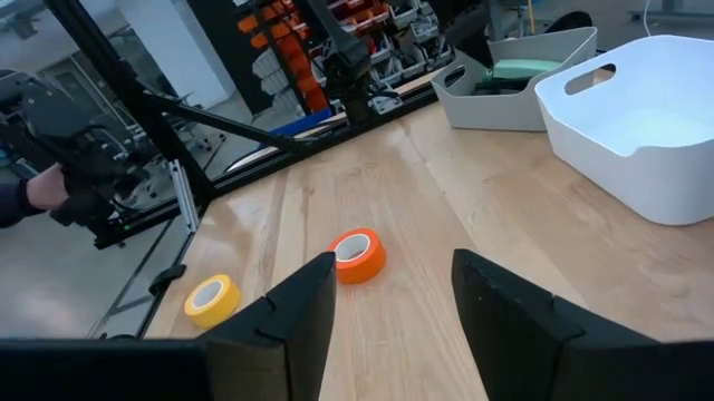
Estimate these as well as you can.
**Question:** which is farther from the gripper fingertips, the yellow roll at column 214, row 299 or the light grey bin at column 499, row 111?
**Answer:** The light grey bin.

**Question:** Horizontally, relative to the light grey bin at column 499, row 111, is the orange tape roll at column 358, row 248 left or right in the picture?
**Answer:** Left.

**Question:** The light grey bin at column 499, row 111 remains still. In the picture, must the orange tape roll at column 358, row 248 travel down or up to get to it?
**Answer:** Up.

